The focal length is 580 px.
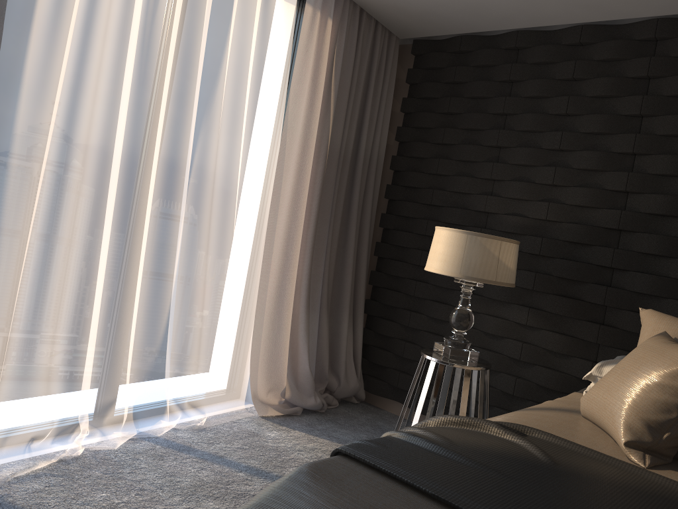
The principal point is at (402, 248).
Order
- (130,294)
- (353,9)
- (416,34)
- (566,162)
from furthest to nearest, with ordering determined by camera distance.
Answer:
1. (416,34)
2. (353,9)
3. (566,162)
4. (130,294)

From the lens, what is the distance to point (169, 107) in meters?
2.63

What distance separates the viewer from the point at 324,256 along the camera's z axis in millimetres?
3572

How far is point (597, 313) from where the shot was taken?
3.05 m

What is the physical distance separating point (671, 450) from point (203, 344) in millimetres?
2233

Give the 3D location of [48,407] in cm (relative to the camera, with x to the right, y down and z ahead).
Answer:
(-142, 64, 234)

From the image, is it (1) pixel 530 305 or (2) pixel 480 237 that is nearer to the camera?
(2) pixel 480 237

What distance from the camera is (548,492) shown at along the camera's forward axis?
4.40 ft

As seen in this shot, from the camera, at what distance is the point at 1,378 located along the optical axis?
2.20 meters

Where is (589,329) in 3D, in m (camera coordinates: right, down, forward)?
(0.97, 0.42, 3.03)

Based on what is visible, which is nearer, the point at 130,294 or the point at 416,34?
the point at 130,294

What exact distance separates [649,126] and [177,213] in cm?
236

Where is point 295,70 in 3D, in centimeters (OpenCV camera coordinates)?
(-59, -98, 320)

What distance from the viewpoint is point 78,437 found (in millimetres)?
2428

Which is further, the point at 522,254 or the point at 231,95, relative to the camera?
the point at 522,254

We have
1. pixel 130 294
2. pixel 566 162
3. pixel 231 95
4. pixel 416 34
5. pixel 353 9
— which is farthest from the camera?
pixel 416 34

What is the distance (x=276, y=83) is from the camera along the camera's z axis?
315 cm

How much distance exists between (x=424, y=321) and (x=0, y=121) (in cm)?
244

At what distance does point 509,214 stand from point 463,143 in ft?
1.88

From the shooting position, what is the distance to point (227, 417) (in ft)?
10.5

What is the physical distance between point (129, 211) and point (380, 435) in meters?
1.85

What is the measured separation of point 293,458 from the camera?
9.29ft

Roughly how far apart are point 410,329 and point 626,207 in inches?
60.4
